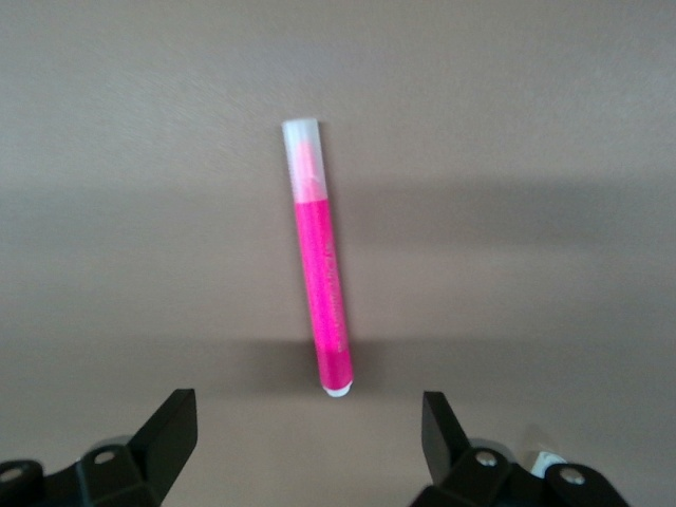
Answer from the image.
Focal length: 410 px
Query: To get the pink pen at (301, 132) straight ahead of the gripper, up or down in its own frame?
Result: Up
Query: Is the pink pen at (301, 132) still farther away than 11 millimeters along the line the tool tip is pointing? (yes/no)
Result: Yes
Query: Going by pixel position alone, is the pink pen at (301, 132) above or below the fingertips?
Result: Above
